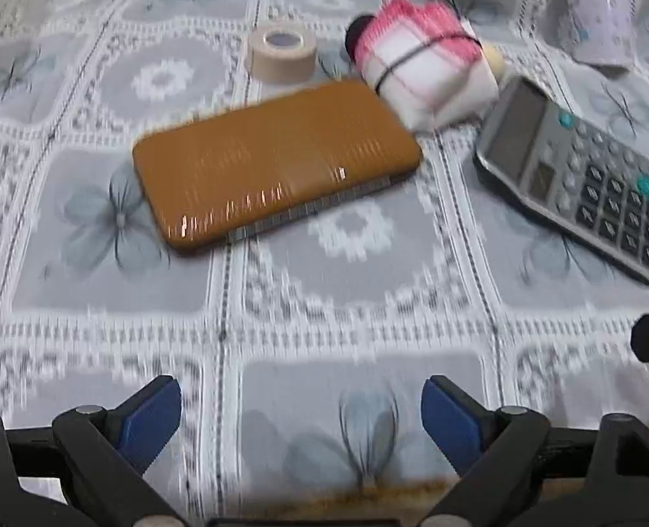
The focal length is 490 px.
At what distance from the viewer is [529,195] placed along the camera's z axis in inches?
10.23

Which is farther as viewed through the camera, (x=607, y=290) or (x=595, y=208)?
(x=595, y=208)

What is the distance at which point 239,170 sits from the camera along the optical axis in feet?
0.797

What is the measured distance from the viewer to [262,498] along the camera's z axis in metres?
0.178

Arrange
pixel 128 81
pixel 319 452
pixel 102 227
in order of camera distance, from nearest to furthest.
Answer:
pixel 319 452
pixel 102 227
pixel 128 81

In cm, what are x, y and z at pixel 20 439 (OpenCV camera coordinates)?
(-6.1, 3.6, 8.0)

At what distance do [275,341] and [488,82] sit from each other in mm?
207

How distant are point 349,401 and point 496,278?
99 mm

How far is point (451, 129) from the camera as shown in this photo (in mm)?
303

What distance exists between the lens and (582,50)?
1.222ft

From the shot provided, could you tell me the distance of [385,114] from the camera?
28.0 cm

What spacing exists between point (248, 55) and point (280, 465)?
264 millimetres

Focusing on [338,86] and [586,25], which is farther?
[586,25]

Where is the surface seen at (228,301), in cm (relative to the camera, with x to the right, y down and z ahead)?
(-4.4, 1.8, 22.1)

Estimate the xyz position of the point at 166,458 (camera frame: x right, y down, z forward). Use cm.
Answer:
(-6.4, 8.0, 18.1)

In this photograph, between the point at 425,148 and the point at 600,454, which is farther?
the point at 425,148

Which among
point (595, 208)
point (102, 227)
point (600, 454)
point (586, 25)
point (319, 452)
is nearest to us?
point (600, 454)

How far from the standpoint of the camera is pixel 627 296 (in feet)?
0.780

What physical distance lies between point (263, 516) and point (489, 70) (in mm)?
279

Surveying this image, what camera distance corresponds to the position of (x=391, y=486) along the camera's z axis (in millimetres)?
186

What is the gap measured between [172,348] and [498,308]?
15.4 centimetres

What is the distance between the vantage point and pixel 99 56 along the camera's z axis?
1.035 feet

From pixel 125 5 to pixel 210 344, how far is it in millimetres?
326
